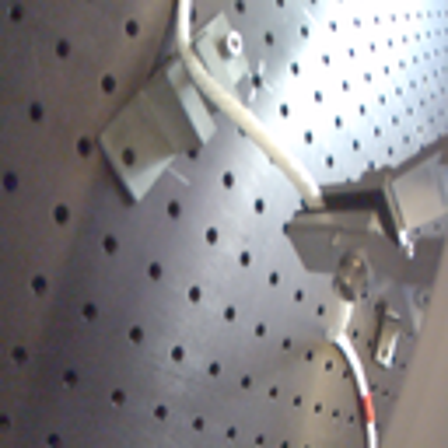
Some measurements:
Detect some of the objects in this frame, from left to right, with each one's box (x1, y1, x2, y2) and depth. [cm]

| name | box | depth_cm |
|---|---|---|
| gray metal bracket | [98, 14, 248, 200] | 16.2 |
| white cable | [178, 0, 322, 206] | 13.3 |
| white cable | [332, 332, 378, 448] | 26.4 |
| gray metal bracket | [374, 304, 402, 368] | 30.6 |

